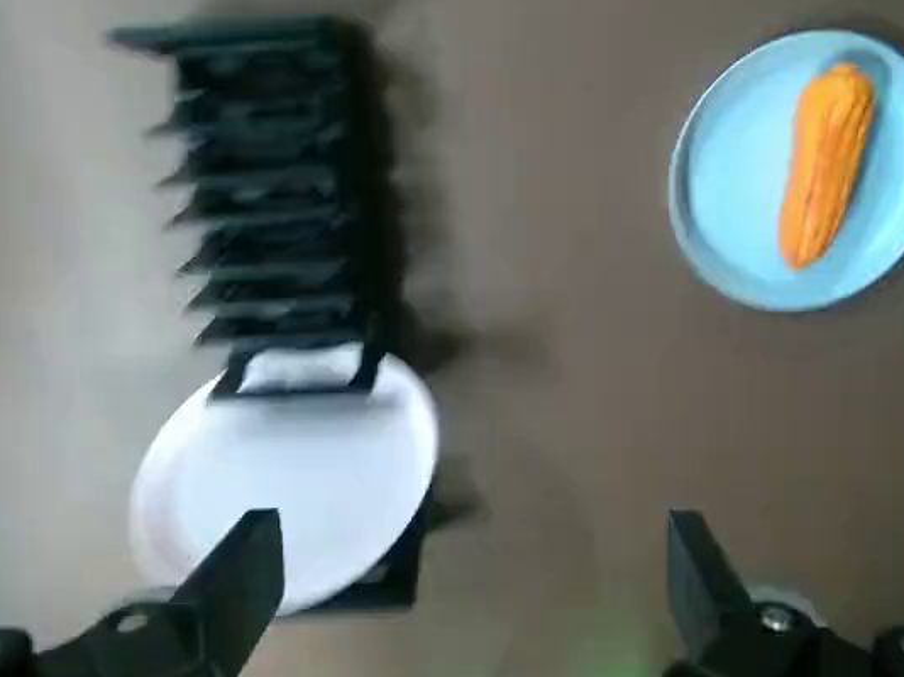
Distance from the claw tips to the corn @ (826,163) is estimated at 14.0 inches.
